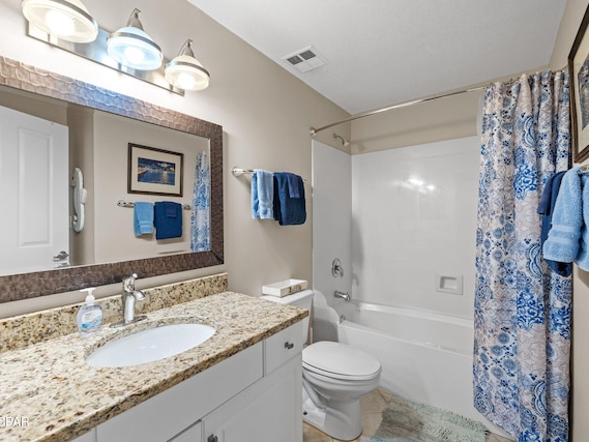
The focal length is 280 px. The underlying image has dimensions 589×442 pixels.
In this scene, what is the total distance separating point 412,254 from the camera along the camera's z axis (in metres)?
2.71

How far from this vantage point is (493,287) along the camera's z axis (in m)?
1.65

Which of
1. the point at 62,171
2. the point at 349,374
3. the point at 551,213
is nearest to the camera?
the point at 62,171

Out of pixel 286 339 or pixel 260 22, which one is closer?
pixel 286 339

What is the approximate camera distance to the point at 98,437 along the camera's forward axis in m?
0.60

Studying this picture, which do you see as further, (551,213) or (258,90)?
(258,90)

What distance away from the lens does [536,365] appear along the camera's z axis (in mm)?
1451

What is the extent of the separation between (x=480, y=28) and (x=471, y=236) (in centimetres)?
152

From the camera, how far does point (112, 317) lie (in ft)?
3.61

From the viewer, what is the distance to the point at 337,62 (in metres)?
2.03

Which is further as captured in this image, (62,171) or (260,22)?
(260,22)

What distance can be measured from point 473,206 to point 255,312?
213 cm

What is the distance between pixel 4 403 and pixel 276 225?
5.07 ft

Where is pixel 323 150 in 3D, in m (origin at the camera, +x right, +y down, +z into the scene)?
(0.26, -0.64, 2.56)

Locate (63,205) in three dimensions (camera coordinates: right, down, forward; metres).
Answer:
(-0.86, -0.06, 1.02)

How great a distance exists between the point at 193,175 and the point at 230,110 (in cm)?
49

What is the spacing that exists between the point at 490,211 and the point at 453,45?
3.63ft

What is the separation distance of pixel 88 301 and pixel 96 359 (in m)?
0.20

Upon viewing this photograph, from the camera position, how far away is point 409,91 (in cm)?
252

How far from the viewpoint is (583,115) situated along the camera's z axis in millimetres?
1201

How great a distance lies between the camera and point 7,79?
2.93 ft

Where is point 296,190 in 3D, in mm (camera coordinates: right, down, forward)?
(10, -203, 1905)

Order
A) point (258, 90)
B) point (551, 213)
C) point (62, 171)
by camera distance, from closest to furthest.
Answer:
1. point (62, 171)
2. point (551, 213)
3. point (258, 90)
